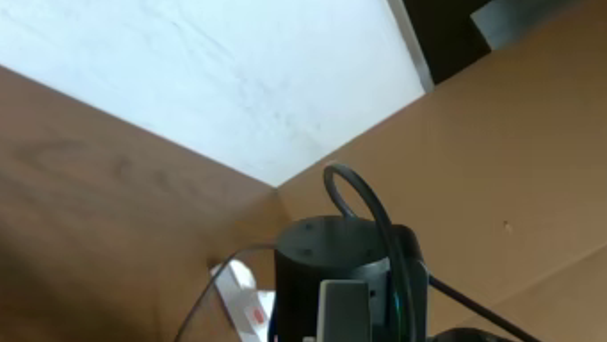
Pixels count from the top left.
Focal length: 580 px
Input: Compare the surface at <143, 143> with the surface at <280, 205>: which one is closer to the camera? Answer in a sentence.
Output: When the surface at <143, 143> and the surface at <280, 205> are compared by distance to the camera, the closer is the surface at <143, 143>.
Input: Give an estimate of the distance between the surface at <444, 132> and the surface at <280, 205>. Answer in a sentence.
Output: From the surface at <444, 132> to the surface at <280, 205> it is 35.3 cm.
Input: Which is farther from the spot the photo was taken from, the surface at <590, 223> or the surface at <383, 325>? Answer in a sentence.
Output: Of the pair the surface at <590, 223> and the surface at <383, 325>, the one farther out is the surface at <590, 223>.
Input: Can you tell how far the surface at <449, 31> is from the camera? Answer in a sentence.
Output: Judging by eye, the surface at <449, 31> is 103.4 cm from the camera.
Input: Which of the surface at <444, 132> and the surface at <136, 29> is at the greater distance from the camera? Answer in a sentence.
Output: Of the pair the surface at <444, 132> and the surface at <136, 29>, the one farther out is the surface at <444, 132>.
